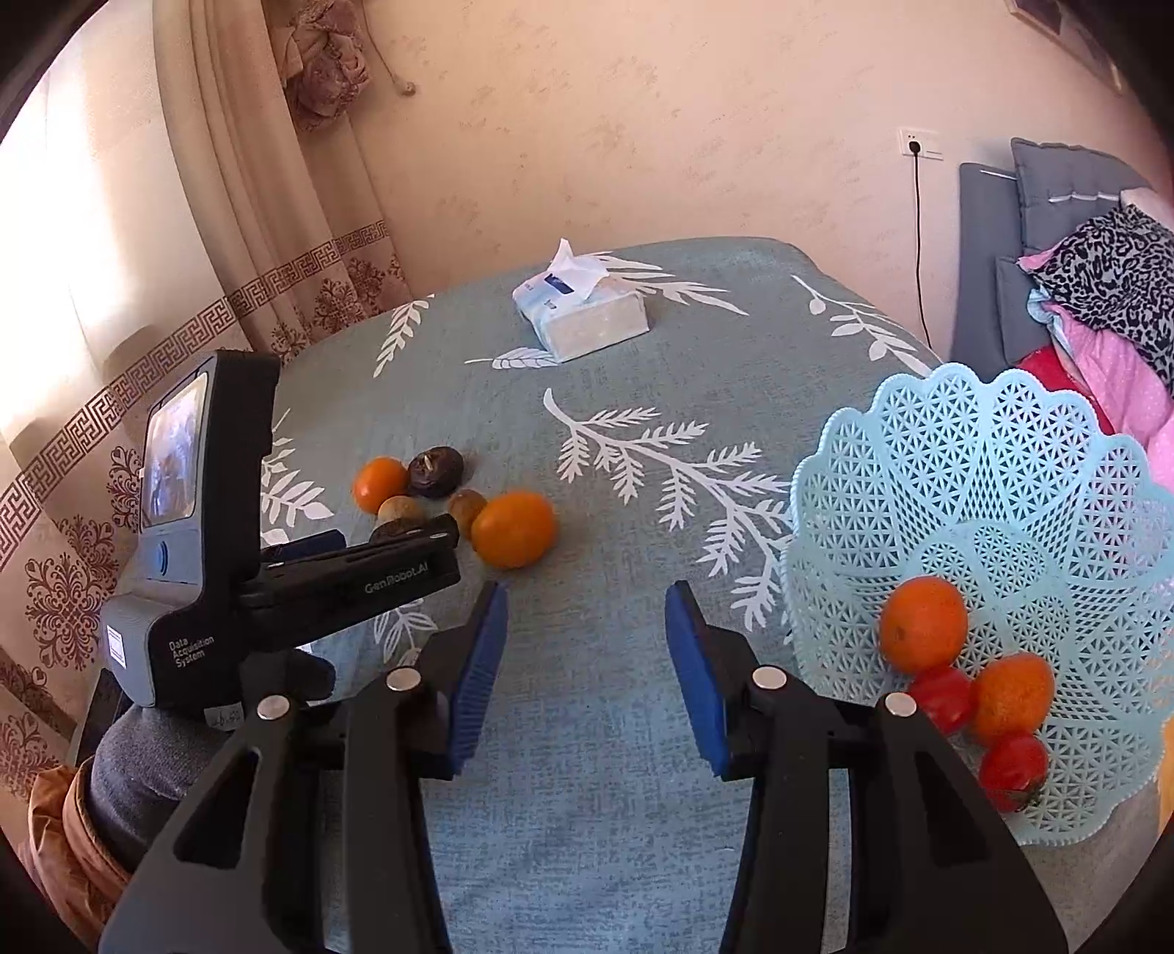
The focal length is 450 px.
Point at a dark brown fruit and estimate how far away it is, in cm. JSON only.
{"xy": [434, 472], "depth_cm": 28.0}
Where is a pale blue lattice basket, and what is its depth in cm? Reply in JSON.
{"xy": [927, 452], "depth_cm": 17.7}
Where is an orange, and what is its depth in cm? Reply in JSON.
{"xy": [923, 617], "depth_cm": 12.0}
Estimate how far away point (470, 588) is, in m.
0.226
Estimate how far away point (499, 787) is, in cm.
14.5
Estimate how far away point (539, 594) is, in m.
0.215
